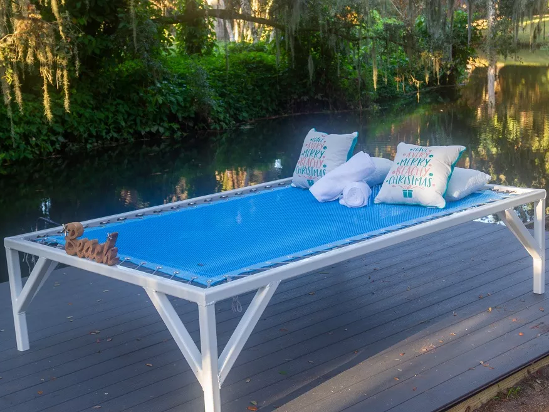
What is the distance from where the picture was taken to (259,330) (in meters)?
3.11

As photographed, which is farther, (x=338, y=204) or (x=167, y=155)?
(x=167, y=155)

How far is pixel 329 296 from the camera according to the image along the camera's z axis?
354 cm

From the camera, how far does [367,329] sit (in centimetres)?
307

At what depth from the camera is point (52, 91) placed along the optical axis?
10111 mm

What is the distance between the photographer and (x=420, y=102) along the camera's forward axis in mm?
15147

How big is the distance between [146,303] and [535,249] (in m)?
2.05

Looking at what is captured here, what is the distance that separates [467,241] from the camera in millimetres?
4395

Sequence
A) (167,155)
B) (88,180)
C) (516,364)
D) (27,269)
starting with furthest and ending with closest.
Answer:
(167,155)
(88,180)
(27,269)
(516,364)

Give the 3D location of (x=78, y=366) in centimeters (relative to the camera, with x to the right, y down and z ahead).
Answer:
(-83, 68, 279)

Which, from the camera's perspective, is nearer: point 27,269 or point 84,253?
point 84,253

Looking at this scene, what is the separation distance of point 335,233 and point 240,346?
88 centimetres

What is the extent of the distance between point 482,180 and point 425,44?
913 cm

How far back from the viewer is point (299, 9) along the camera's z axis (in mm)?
10569

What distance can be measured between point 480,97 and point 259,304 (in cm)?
1463

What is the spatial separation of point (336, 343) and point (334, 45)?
10331 mm

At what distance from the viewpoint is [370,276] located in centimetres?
382

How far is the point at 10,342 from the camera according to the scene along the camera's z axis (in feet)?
10.1

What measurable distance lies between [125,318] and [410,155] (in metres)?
1.71

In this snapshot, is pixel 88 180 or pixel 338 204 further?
pixel 88 180

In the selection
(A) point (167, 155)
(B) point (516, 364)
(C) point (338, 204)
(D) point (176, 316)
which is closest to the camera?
(D) point (176, 316)

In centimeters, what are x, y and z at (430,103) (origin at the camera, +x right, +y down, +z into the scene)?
(352, -230, 1483)

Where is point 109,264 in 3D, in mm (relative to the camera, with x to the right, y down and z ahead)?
(-615, 217, 2461)
